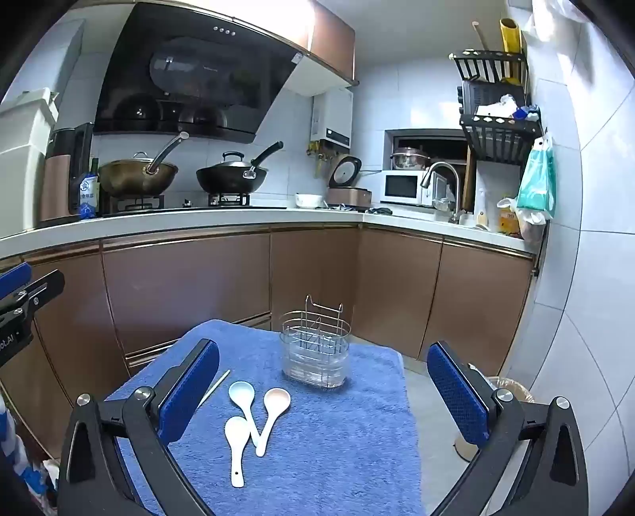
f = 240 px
From the look of it, the spot at (421,409) is 910 mm from the camera.
The z-distance from the camera to the spot at (405,231) is 1121 mm.
The estimated depth of the spot at (442,416) from the camera is 848 mm.
A straight line from the spot at (424,91) to the spot at (442,416) would be 2051 mm long.
